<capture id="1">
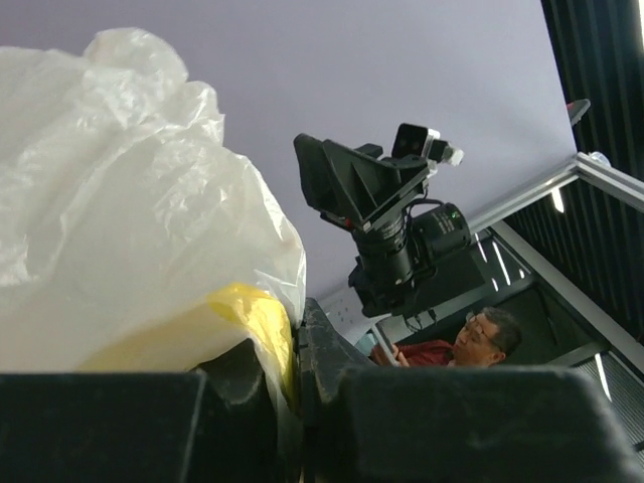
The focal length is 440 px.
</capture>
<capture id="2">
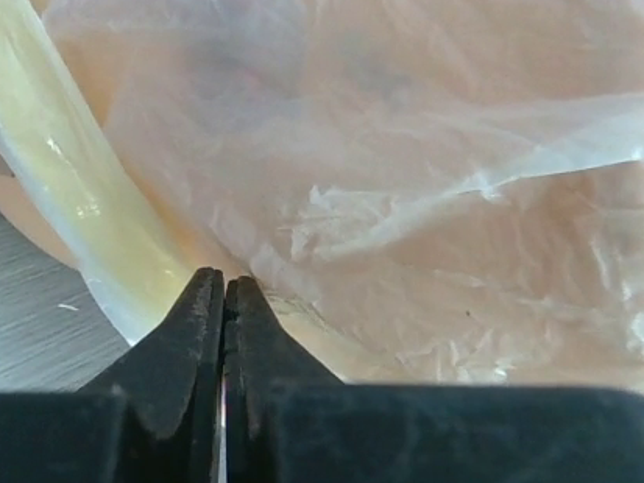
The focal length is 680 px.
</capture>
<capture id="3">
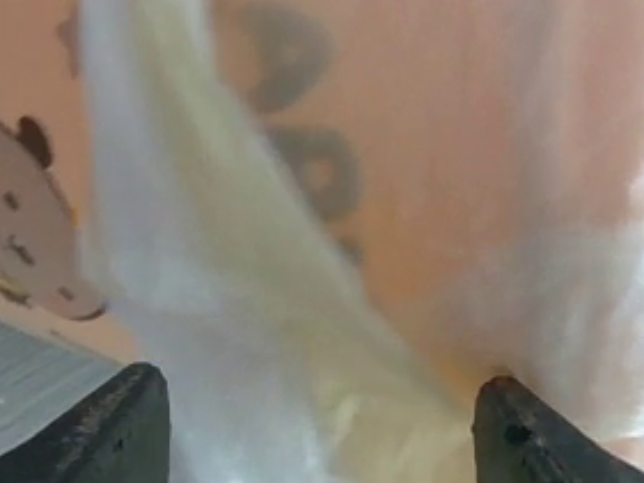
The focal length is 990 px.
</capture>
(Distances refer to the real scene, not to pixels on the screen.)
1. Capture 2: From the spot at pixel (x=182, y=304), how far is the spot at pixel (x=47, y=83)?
60 mm
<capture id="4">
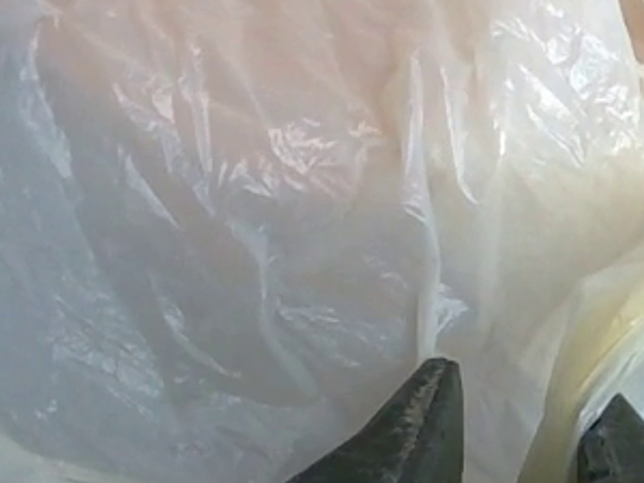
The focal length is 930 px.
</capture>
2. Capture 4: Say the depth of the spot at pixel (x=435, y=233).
158 mm
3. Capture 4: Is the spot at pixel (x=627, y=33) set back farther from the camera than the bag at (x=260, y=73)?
no
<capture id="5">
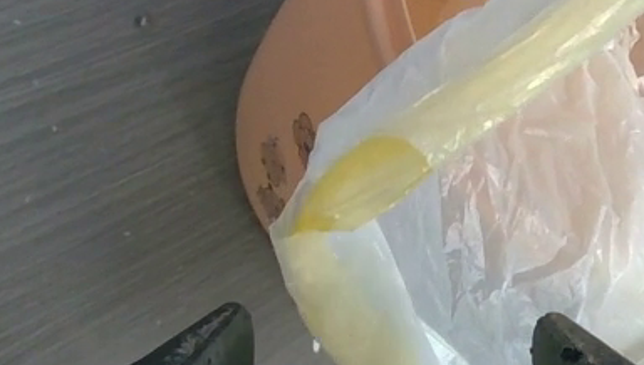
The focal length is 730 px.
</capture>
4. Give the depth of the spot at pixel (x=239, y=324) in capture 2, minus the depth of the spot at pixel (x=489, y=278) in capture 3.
-32 mm
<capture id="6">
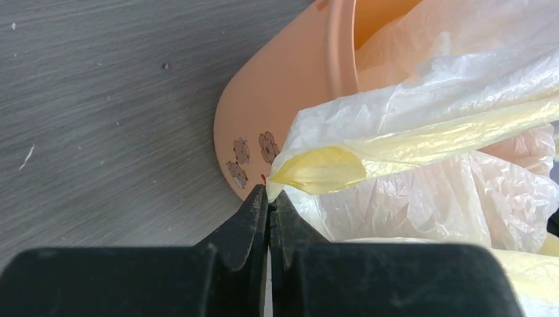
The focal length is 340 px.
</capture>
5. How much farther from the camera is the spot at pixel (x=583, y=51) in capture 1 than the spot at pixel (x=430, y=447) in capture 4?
2336 mm
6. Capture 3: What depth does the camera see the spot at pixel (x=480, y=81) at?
137 mm
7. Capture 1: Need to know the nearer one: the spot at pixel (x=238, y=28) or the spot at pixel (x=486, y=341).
the spot at pixel (x=238, y=28)
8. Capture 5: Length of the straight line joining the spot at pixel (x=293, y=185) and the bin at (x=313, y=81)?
62 mm
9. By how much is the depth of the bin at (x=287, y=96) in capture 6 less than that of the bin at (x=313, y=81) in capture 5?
68 mm
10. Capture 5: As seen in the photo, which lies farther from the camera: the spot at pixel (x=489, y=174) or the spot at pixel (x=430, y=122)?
the spot at pixel (x=489, y=174)
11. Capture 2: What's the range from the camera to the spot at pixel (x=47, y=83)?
138 mm
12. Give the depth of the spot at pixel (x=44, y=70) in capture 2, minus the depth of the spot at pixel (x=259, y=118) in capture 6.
-145 mm
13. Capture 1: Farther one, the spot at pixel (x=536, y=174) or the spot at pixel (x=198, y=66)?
the spot at pixel (x=536, y=174)
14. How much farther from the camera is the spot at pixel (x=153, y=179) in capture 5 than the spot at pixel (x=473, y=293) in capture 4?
284 mm
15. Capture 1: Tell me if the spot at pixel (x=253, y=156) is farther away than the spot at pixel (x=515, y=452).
yes
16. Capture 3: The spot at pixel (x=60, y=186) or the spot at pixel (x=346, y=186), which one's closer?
the spot at pixel (x=346, y=186)
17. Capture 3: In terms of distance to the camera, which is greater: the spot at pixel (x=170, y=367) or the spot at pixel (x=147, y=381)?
the spot at pixel (x=170, y=367)
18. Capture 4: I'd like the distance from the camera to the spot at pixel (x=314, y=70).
188 mm
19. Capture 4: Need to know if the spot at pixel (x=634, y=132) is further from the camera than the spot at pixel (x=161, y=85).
no
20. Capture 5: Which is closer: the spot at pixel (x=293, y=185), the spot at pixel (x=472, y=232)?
the spot at pixel (x=472, y=232)
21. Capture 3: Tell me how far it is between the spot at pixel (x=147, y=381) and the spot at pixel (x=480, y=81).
61 mm
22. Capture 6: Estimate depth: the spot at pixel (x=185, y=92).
388 mm
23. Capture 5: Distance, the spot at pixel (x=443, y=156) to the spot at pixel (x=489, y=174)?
95 mm
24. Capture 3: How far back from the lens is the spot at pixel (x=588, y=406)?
141 mm
